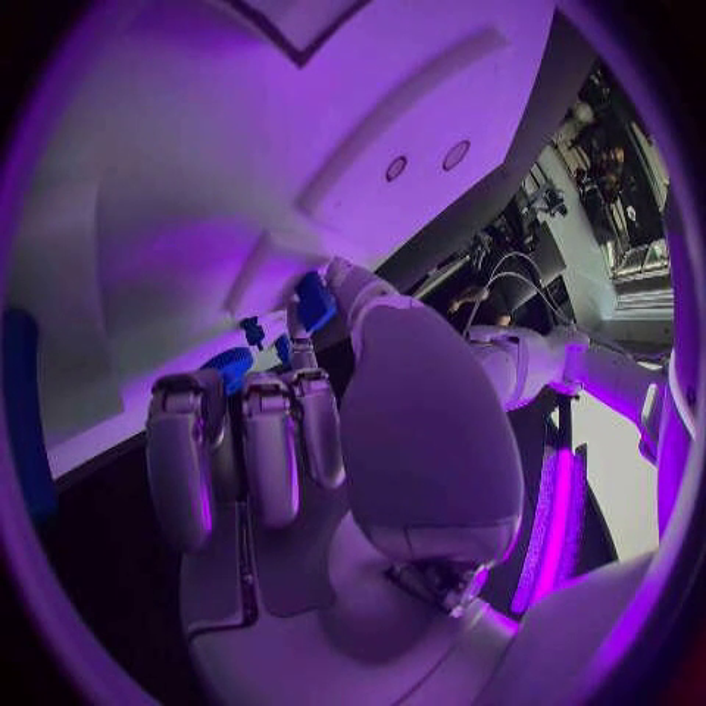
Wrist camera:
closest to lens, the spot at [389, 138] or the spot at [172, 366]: The spot at [389, 138]
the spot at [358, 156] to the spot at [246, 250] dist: 6 centimeters
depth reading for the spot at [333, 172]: 7 centimeters
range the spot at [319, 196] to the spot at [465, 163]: 12 centimeters
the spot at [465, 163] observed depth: 11 centimeters
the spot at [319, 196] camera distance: 7 centimeters
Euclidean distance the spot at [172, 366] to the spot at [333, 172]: 14 centimeters
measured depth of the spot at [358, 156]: 6 centimeters
